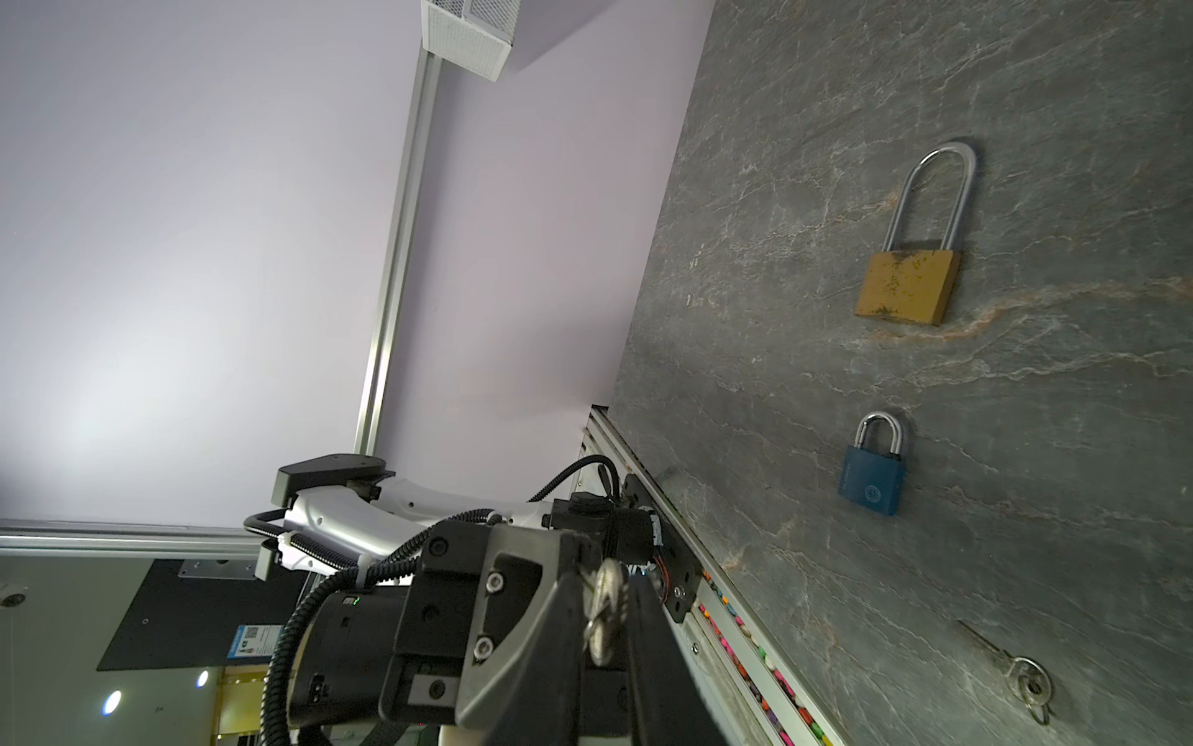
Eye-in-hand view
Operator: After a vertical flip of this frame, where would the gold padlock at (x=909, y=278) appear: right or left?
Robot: Right.
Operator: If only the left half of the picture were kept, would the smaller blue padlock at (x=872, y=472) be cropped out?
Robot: Yes.
